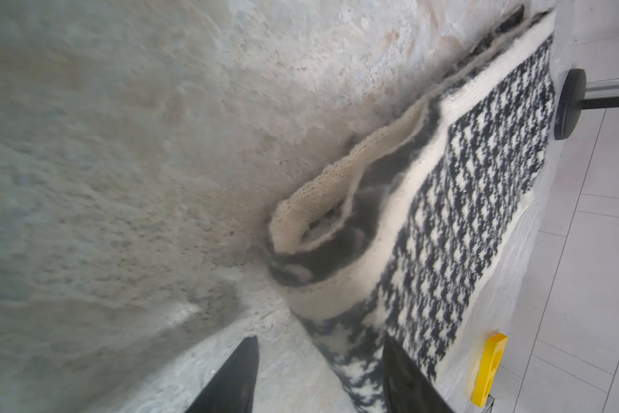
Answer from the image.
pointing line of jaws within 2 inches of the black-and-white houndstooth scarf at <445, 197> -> No.
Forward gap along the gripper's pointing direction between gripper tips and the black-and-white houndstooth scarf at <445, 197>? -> Estimated 9.6 centimetres.
